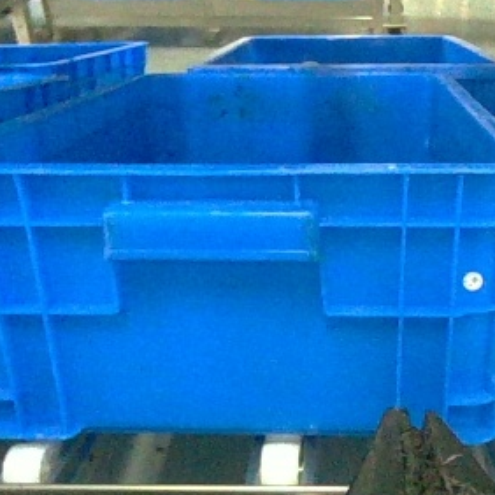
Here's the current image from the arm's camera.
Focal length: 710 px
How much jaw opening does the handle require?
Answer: approximately 28 millimeters
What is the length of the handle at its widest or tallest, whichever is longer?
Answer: approximately 102 millimeters
